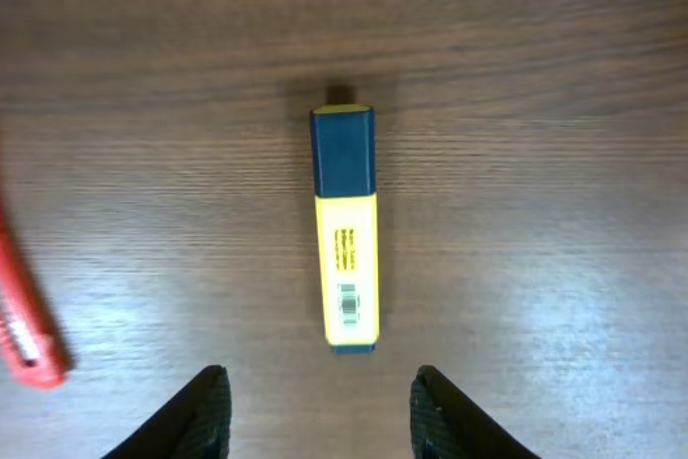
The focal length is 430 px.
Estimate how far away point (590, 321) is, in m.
0.208
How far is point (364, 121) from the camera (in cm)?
15.5
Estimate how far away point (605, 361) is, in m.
0.219
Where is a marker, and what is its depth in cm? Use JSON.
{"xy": [340, 121], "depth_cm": 15.6}
